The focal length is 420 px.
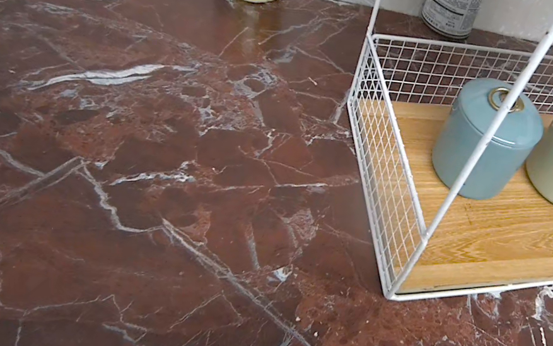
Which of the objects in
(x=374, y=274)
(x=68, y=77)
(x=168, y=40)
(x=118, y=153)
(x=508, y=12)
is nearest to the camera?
(x=374, y=274)

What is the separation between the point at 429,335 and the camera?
29.7cm

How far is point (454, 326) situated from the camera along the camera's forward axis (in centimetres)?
30.1

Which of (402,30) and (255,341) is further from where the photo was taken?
(402,30)

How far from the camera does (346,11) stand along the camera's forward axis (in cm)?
52.8

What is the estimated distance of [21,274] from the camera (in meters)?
0.31

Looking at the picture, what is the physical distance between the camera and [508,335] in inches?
11.78

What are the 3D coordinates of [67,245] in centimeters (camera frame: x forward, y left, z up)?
(32.3, 12.7, -4.3)

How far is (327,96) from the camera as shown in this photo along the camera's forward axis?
432 mm

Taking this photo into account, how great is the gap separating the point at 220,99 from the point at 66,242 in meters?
0.16

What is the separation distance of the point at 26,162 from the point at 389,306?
10.88 inches

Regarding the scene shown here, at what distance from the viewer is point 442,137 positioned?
353 mm

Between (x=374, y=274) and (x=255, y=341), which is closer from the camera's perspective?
(x=255, y=341)

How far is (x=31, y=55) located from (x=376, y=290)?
34.2 centimetres

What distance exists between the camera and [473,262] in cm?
32.0

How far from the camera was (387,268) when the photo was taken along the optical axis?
1.039 feet

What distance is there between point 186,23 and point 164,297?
0.28 meters

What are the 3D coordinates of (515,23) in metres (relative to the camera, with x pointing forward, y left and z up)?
(0.578, -0.367, 0.217)

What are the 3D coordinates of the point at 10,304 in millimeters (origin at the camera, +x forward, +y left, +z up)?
(301, 146, -70)

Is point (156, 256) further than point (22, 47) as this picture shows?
No

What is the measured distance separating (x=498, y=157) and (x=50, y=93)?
1.196ft

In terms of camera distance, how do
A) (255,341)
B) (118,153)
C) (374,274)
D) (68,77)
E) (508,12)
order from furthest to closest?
(508,12) > (68,77) > (118,153) > (374,274) > (255,341)

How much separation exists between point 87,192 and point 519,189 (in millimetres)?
360
